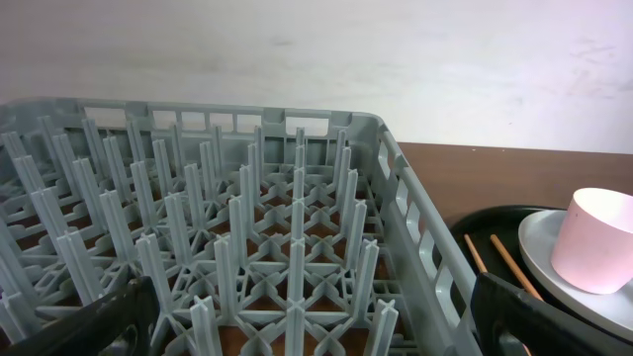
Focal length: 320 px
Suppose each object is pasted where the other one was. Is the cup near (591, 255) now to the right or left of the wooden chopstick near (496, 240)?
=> left
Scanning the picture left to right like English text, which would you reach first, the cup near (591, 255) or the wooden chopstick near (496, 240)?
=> the wooden chopstick
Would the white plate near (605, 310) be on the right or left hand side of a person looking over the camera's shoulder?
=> right
